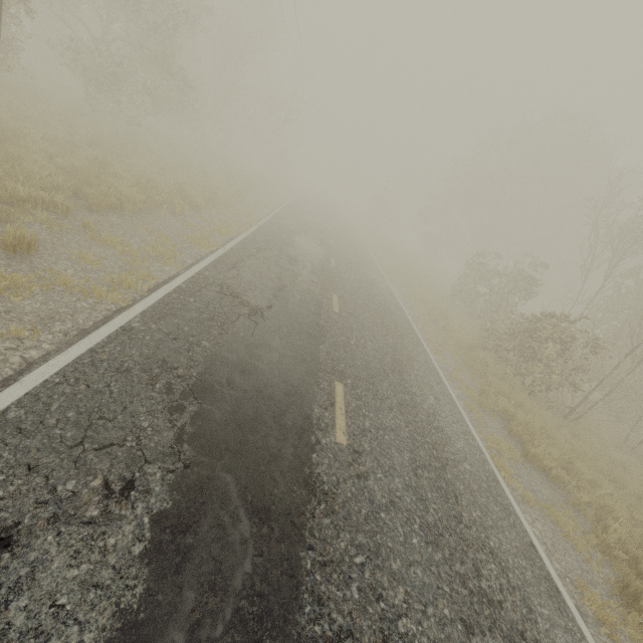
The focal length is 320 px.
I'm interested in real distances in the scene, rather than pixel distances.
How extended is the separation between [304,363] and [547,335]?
10173 mm

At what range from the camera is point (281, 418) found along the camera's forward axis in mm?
4496

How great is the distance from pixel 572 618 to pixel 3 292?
8.59 m

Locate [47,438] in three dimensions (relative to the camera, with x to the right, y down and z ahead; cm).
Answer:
(-249, 107, 293)

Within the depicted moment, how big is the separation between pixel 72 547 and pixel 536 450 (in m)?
9.01

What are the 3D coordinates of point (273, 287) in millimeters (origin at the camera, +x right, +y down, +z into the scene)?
(-1262, -890, 8500)

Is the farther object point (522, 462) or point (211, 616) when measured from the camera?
point (522, 462)

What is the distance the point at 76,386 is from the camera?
351 cm

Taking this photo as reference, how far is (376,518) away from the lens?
151 inches

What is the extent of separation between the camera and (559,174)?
32344 mm

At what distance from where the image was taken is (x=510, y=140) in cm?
3269

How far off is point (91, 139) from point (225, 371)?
41.2 feet

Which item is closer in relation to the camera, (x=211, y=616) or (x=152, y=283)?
(x=211, y=616)

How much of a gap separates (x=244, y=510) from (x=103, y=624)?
1255 mm

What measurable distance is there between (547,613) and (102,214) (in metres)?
10.9

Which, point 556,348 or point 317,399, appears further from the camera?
point 556,348

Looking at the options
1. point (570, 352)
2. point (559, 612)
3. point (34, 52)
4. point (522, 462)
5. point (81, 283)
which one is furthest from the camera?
point (34, 52)

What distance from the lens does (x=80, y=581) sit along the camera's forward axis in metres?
2.23

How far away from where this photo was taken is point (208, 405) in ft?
13.4

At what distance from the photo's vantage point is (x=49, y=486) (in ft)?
8.59

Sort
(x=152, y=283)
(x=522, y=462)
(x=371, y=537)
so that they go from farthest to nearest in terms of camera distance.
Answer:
(x=522, y=462) → (x=152, y=283) → (x=371, y=537)

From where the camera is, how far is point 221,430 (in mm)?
3850

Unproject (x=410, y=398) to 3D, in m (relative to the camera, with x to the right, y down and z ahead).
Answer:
(1.93, 1.67, 6.99)
